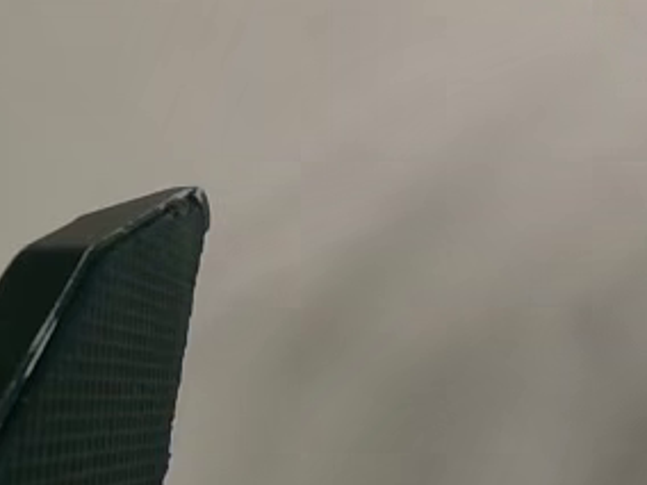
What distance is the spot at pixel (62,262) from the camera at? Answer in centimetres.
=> The estimated depth of the spot at pixel (62,262) from the camera is 7.8 cm.
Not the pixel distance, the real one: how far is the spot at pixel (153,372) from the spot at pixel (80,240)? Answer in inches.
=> The vector from the spot at pixel (153,372) to the spot at pixel (80,240) has a length of 0.6 in.
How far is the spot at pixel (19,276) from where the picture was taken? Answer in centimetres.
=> In camera coordinates, the spot at pixel (19,276) has a depth of 7.7 cm.
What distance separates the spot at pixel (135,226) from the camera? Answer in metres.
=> From the viewpoint of this photo, the spot at pixel (135,226) is 0.087 m away.
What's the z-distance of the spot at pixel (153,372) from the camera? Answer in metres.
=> The spot at pixel (153,372) appears at a camera distance of 0.088 m.
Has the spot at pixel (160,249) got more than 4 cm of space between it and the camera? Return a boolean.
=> true
